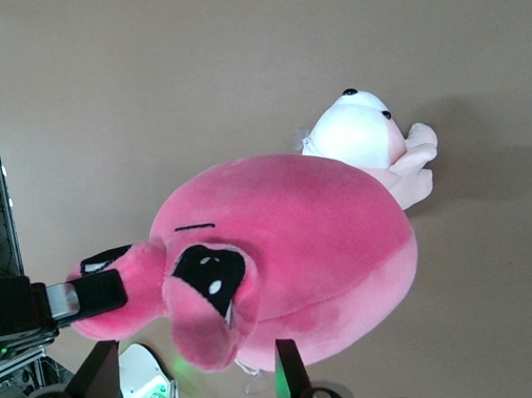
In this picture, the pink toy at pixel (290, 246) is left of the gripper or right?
Right.
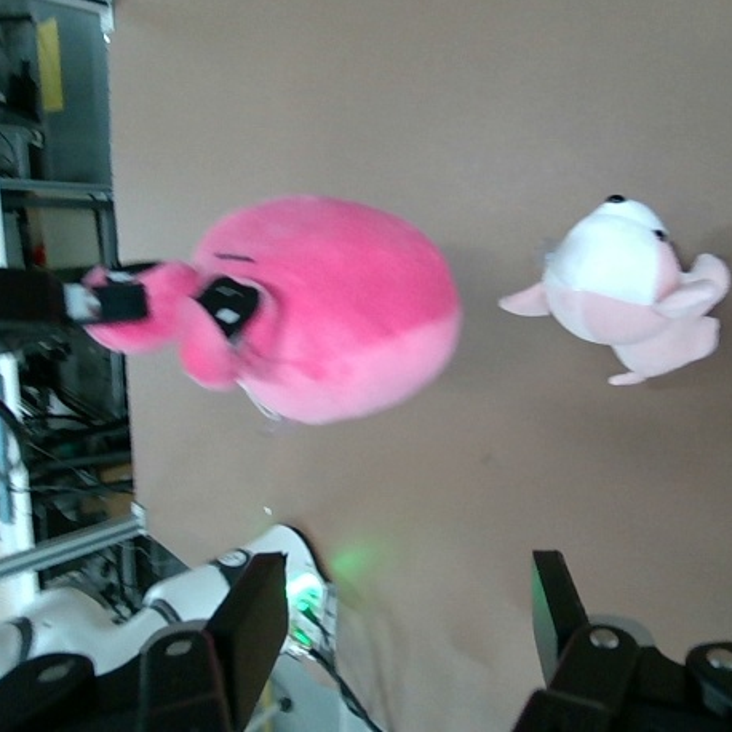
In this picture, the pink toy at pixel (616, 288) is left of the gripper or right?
Right.
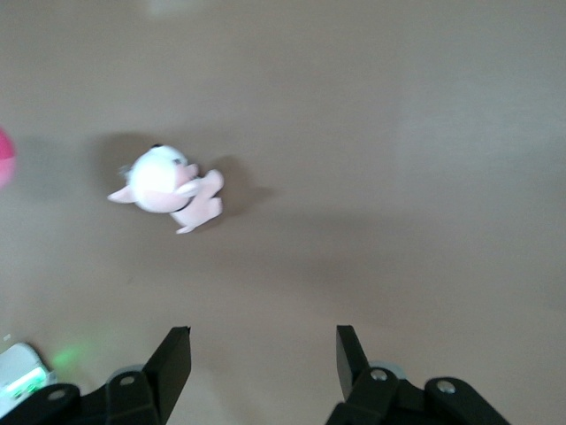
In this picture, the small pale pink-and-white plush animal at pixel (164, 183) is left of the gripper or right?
Left.
